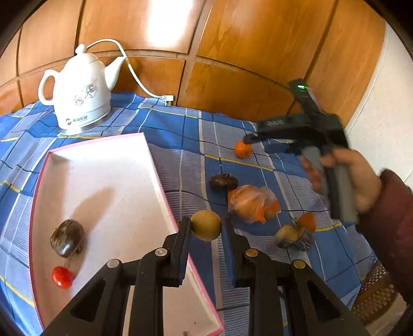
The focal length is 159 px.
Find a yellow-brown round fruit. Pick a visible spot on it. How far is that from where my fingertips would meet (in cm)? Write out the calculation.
Where the fingertips would meet: at (205, 221), depth ≈ 13.1 cm
Yellow-brown round fruit: at (206, 225), depth ≈ 11.6 cm
Forward = object depth - fingertip depth = 11.6 - 13.1 = -1.5 cm
Right of the fingertips ≈ 0.2 cm
Down from the fingertips ≈ -0.1 cm
Distance = sqrt(forward^2 + right^2 + down^2) = sqrt((-1.5)^2 + 0.2^2 + (-0.1)^2) = 1.5 cm
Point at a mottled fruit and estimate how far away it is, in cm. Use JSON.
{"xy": [290, 236], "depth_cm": 20.2}
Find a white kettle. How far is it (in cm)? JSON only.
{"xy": [83, 96], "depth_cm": 21.1}
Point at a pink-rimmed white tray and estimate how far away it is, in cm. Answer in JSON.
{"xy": [108, 166], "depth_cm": 22.0}
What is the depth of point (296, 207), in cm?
28.5
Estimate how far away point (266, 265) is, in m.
0.07
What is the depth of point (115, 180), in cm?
20.6
